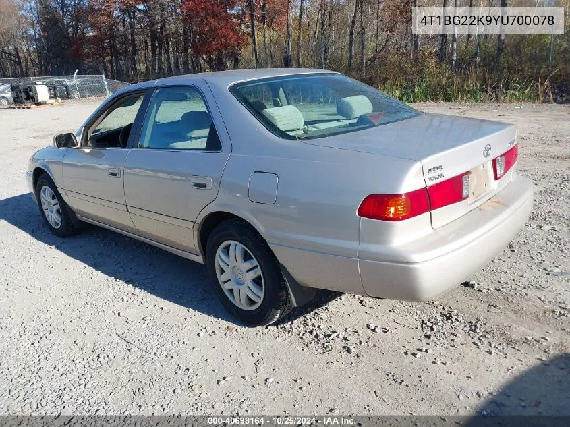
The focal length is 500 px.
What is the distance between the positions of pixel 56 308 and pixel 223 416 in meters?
1.99

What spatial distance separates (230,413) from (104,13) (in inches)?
1618

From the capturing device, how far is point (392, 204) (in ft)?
8.45

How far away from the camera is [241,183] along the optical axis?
10.4 ft

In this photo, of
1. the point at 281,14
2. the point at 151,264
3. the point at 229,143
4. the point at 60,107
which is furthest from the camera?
the point at 281,14

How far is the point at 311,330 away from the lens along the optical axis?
3.37 metres

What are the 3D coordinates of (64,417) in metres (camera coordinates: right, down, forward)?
(-1.19, 1.10, 2.71)

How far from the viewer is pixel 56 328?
363 centimetres

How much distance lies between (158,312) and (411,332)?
1844mm

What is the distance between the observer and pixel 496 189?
10.7ft

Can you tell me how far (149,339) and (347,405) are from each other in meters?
1.47

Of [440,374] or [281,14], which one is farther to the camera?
[281,14]

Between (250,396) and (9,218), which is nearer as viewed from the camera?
(250,396)

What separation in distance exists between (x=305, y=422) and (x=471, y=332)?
4.17 feet

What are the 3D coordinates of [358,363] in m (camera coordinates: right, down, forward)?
(0.44, 0.89, 2.97)

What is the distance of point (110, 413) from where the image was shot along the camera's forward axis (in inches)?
107

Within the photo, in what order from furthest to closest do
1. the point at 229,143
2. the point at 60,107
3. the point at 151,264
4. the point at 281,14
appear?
the point at 281,14 > the point at 60,107 > the point at 151,264 > the point at 229,143

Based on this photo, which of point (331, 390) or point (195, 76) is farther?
point (195, 76)

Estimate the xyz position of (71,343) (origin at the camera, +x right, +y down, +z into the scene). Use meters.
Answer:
(-1.46, 0.89, 3.42)

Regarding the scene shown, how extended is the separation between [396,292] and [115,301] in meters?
2.36

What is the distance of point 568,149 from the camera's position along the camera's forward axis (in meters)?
7.88

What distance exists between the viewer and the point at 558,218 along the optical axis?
491 centimetres

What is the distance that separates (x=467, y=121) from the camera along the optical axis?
357 centimetres
